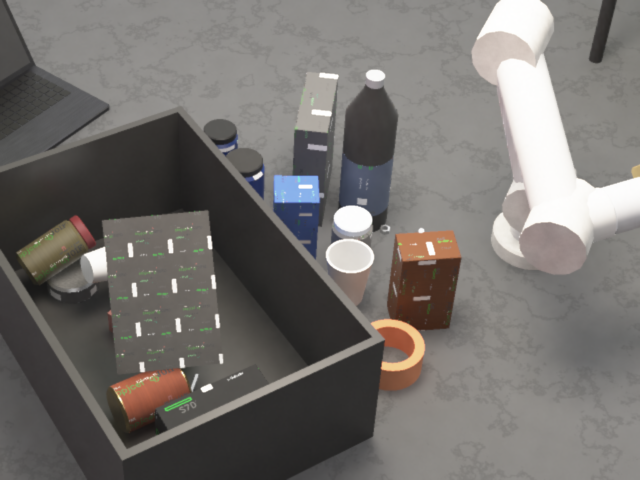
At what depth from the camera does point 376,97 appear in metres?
2.014

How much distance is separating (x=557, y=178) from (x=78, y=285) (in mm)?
781

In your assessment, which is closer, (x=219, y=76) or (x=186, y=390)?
(x=186, y=390)

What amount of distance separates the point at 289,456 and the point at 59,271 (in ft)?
1.691

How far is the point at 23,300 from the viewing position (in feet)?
5.710

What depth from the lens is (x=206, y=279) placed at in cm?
184.7

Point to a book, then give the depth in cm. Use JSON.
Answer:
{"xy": [162, 292], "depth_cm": 183.9}

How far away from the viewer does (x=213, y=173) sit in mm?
2020

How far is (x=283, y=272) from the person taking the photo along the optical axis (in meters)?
1.913

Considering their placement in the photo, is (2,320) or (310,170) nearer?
(2,320)

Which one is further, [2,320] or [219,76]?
[219,76]

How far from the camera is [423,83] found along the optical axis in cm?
251.5

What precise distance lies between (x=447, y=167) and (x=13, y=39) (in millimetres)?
886

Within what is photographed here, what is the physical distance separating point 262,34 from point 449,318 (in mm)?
882

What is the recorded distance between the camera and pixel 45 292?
204.9 cm

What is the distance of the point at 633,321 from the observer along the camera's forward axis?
2.066 metres

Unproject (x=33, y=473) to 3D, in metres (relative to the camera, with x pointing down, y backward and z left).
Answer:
(0.337, -1.796, 0.414)

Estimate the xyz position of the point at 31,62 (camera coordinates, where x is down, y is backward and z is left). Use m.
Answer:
(-0.353, -2.474, 0.574)

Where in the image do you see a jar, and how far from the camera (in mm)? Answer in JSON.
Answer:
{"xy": [55, 250], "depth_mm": 1984}
